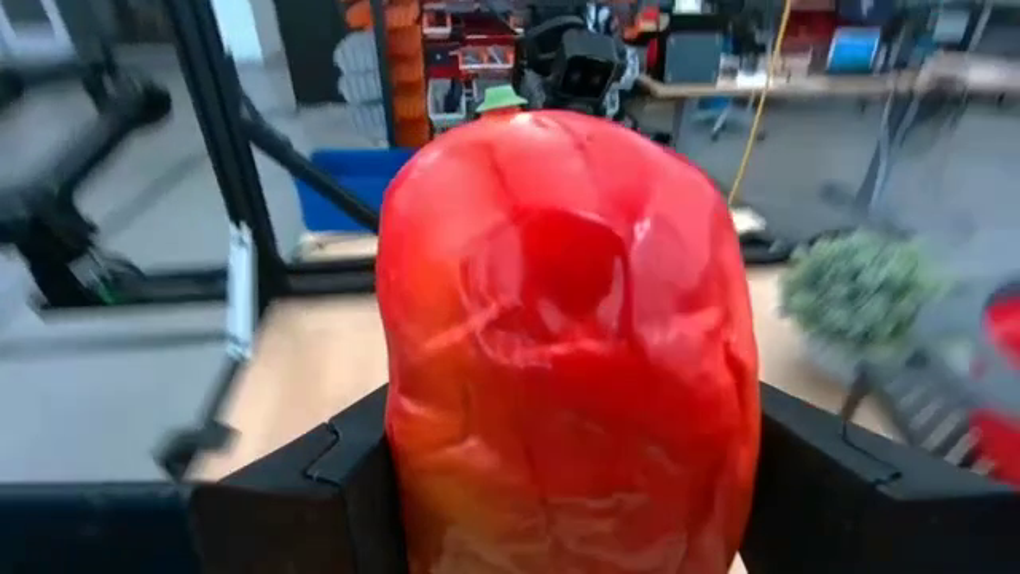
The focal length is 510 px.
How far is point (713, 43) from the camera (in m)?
2.10
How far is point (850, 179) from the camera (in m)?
3.35
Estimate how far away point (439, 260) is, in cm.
7.4
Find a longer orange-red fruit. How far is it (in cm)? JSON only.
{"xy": [566, 321], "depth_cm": 7.0}
